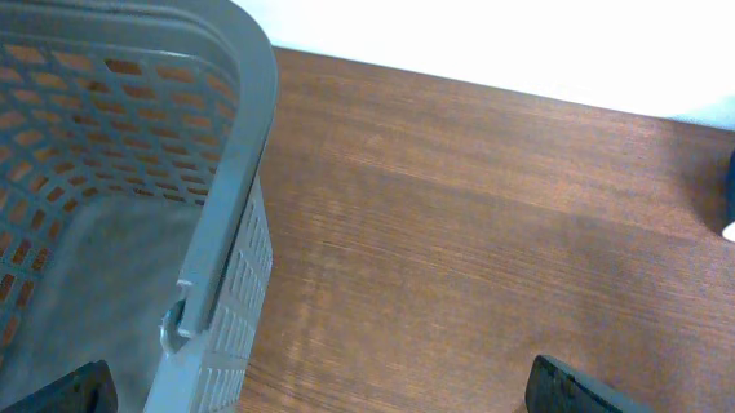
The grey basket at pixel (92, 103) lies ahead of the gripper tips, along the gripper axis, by 25.6 cm.
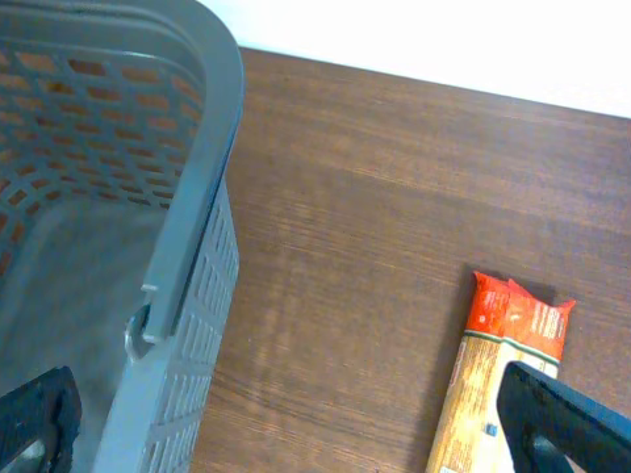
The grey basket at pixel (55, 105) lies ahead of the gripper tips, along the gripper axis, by 25.7 cm.
